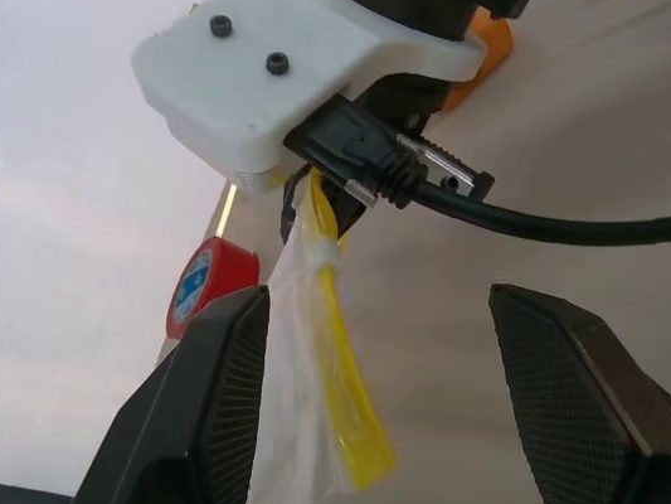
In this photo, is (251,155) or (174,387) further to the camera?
(251,155)

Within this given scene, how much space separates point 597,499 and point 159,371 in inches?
2.41

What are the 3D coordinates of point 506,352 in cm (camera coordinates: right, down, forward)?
(3.4, 2.0, 9.8)

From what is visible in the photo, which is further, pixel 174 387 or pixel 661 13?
pixel 661 13

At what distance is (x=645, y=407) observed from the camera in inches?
2.44

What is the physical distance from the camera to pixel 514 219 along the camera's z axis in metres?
0.118

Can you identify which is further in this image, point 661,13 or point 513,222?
point 661,13

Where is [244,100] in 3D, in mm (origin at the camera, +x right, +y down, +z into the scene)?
(-22, -36, 119)

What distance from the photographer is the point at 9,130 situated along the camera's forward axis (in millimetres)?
748

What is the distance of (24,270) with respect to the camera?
75.3 cm

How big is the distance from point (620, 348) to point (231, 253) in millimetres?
469

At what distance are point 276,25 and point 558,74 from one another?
7.94 inches

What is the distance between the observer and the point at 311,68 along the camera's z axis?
0.400 ft

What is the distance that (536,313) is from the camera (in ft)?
0.270

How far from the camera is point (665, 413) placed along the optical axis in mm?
61

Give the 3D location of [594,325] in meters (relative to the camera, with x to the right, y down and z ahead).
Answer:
(0.039, 0.011, 0.075)

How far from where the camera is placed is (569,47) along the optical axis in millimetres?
275

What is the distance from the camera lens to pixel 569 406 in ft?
0.231

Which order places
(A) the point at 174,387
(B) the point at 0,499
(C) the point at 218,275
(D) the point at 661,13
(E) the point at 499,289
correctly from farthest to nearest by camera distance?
1. (B) the point at 0,499
2. (C) the point at 218,275
3. (D) the point at 661,13
4. (E) the point at 499,289
5. (A) the point at 174,387

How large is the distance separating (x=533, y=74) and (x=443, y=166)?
0.182 m

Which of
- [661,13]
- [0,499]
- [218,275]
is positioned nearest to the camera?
[661,13]

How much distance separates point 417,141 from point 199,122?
6.5cm
